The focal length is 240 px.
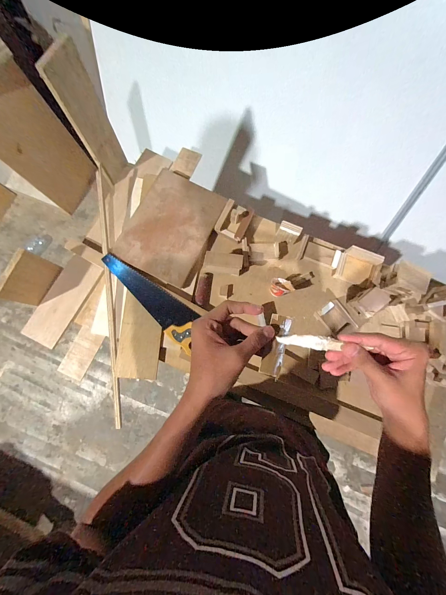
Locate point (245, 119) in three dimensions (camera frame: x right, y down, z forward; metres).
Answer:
(0.095, -0.762, 1.022)

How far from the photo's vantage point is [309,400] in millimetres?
658

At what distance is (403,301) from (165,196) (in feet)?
2.571

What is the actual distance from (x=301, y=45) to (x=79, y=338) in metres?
1.265

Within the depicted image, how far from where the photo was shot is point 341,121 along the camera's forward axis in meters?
0.995

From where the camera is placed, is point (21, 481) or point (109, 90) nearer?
point (109, 90)

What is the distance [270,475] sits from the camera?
320 mm

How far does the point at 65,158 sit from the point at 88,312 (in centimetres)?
116.3

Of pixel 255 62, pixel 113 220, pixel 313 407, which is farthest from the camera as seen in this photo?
pixel 255 62

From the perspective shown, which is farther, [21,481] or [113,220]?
[21,481]

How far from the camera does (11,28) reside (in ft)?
4.268

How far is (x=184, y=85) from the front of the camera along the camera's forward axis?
1.015 metres

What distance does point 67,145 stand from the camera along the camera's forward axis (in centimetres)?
131.5

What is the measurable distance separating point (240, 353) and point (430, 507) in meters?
0.296

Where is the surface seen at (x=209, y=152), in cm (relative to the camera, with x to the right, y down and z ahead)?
(-6.7, -70.8, 116.3)

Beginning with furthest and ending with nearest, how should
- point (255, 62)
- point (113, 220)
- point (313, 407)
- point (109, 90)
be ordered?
point (109, 90), point (255, 62), point (113, 220), point (313, 407)

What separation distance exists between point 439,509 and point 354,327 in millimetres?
1489

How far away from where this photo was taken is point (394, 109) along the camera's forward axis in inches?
35.67

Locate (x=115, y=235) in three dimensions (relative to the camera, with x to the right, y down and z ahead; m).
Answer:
(-0.330, -0.189, 0.729)

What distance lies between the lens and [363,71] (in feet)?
2.936

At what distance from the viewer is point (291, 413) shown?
65.4cm

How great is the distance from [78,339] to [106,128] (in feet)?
1.967
